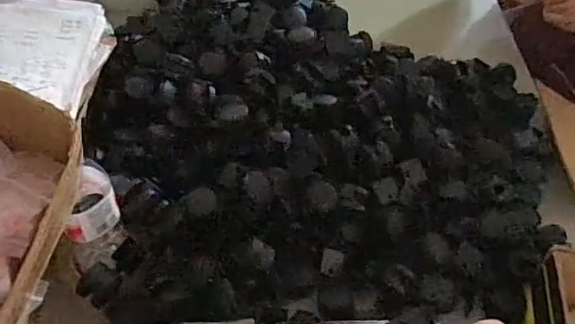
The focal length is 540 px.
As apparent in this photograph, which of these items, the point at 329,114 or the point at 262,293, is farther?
the point at 329,114

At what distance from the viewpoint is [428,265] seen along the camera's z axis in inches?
26.81

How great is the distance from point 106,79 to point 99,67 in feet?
0.068

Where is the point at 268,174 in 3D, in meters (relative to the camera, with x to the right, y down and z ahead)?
(-0.024, 0.016, 0.670)

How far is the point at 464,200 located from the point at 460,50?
42.3 cm

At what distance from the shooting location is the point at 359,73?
0.801 m

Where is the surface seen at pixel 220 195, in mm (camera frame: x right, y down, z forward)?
(-81, 40, 648)

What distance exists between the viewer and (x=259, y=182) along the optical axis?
0.663 meters

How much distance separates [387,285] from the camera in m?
0.671

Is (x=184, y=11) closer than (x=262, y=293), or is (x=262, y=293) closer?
(x=262, y=293)

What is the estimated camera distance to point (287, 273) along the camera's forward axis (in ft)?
2.193

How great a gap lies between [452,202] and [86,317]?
0.485m

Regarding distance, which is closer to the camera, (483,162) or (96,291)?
(96,291)

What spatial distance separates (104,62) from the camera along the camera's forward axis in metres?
0.793

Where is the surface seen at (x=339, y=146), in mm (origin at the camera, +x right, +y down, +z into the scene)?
(67, -20, 713)

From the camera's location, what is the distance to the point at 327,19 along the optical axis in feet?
2.725

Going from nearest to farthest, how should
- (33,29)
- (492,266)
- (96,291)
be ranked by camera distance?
(96,291), (492,266), (33,29)

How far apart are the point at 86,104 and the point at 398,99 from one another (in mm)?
433

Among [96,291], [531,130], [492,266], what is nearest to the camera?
[96,291]

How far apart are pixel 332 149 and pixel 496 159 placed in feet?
0.851

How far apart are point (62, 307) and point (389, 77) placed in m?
0.535

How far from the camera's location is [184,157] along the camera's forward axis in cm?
67.4

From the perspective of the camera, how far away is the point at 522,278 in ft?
2.270
